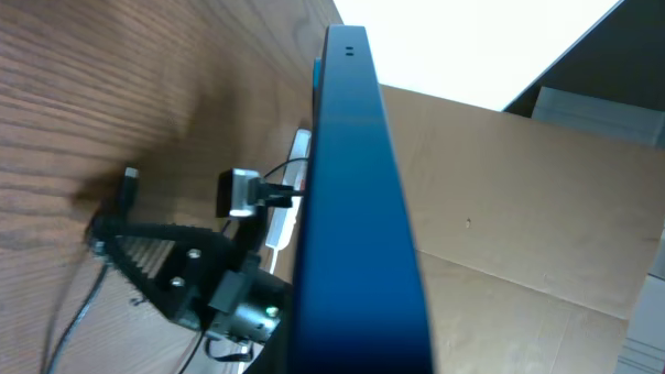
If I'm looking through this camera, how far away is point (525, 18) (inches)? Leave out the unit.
18.6
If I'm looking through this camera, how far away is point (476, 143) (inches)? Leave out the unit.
36.0
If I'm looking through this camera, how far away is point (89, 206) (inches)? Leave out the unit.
10.0
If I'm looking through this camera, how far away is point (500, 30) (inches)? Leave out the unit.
20.6
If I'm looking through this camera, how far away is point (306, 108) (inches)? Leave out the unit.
23.6
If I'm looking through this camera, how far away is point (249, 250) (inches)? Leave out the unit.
10.7
